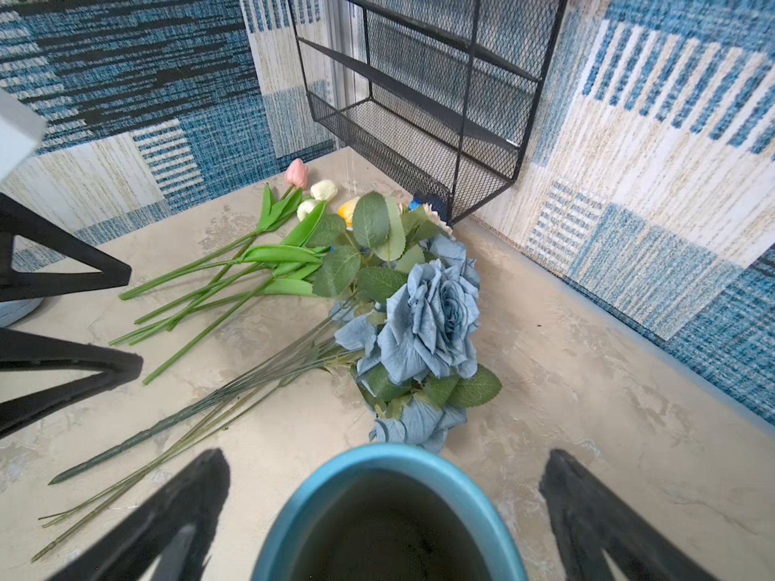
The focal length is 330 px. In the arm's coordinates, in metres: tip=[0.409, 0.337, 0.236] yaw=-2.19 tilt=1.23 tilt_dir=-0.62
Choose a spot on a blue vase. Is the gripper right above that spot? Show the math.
Blue vase: pixel (299, 521)
Going straight down, the gripper lands at: (381, 474)
Gap right in the image ~ -0.022 m
Gap up in the image ~ -0.010 m
Image right, in the arm's axes = (cos(yaw), sin(yaw)) = (cos(-2.19), sin(-2.19)) = (-0.580, -0.814)
Image up, in the arm's axes = (-sin(yaw), cos(yaw)) = (0.814, -0.580)
Move = gap right * image right + gap up * image up = -0.022 * (-0.580, -0.814) + (-0.010) * (0.814, -0.580) = (0.005, 0.024) m
New position = tip + move = (0.409, 0.337) + (0.005, 0.024) = (0.414, 0.361) m
Distance to move = sqrt(0.005**2 + 0.024**2) = 0.025 m
Lined up (within 0.02 m)? 0.025 >= 0.02, so no
